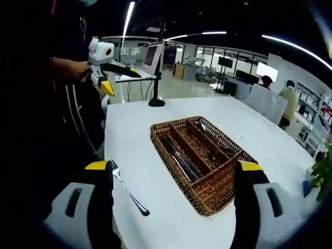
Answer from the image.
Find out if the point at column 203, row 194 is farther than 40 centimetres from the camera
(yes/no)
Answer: no
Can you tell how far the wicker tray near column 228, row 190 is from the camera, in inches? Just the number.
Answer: 9.0
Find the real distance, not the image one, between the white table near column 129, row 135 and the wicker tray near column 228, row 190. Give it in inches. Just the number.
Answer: 15.6
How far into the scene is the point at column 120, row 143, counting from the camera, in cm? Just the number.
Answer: 36.3
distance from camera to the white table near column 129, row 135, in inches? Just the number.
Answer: 16.0
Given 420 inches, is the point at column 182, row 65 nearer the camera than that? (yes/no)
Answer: yes
